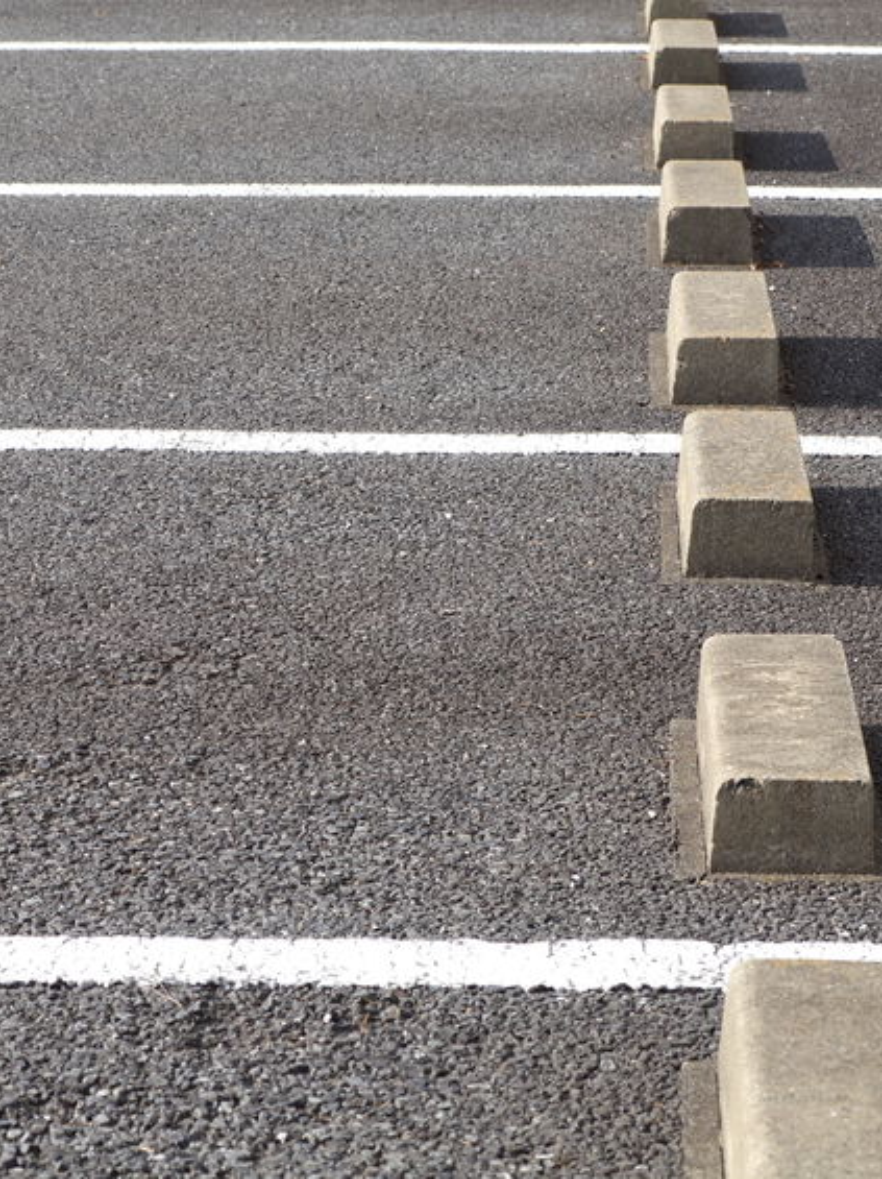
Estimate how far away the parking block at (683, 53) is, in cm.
834.4
